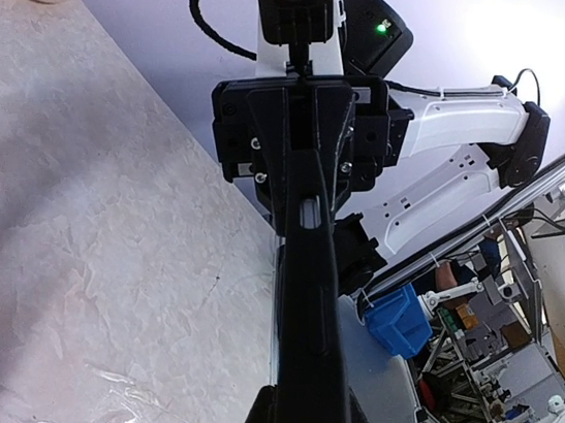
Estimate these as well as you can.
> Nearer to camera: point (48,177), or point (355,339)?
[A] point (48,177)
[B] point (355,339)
A
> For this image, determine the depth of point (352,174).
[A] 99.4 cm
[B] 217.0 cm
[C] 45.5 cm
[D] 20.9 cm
D
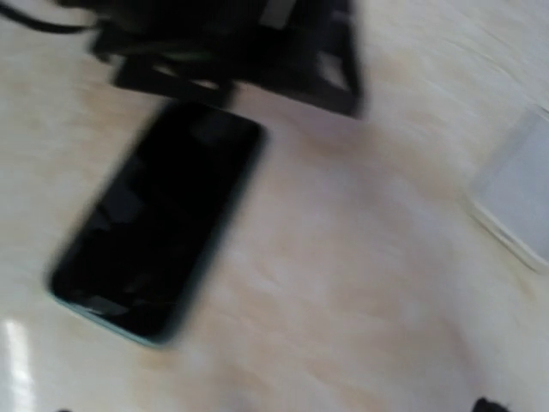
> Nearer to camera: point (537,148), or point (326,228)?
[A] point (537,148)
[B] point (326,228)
B
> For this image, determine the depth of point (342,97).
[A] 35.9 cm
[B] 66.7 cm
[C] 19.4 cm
C
